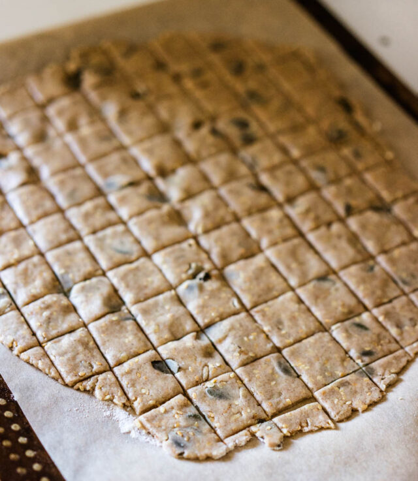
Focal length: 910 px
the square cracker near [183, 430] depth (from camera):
0.417m
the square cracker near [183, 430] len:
0.039m
